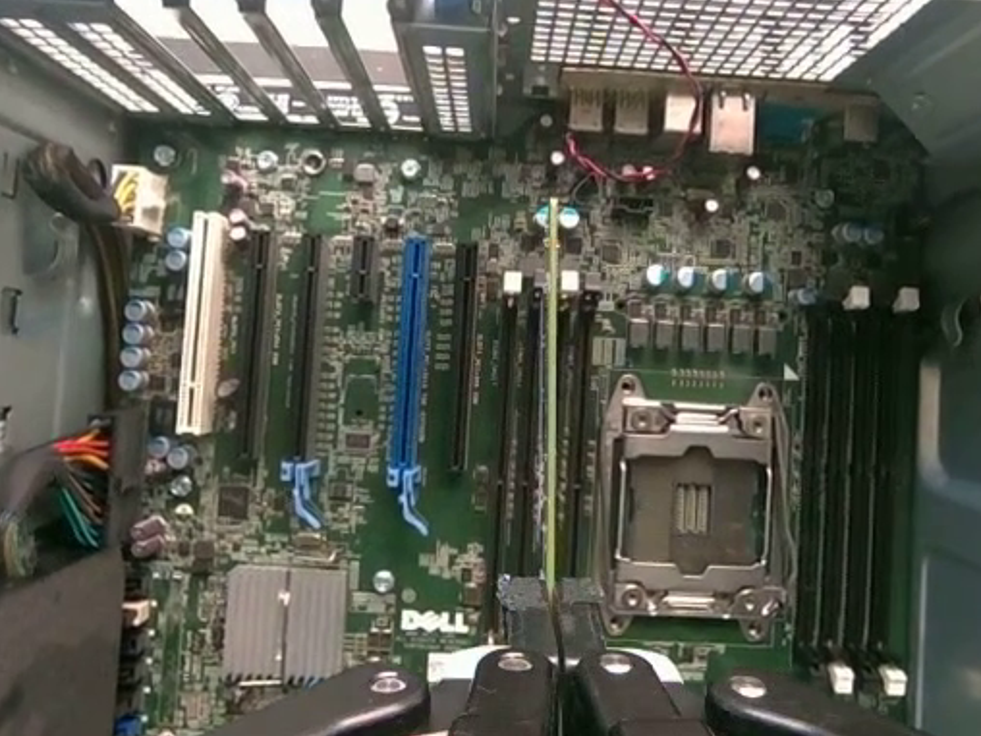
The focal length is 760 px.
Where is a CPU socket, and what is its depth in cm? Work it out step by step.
Location: (692, 501)
Edge pixels: (687, 616), (696, 404)
Size in pixels = √((696 - 687)² + (616 - 404)²) = 212 px
Actual size ≈ 8.4 cm
Distance from the camera = focal length × actual size / size in pixels = 760 × 8.4 / 212 = 30.1 cm
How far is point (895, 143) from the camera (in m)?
0.32
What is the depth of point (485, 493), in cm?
30.3
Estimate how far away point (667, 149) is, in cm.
30.5
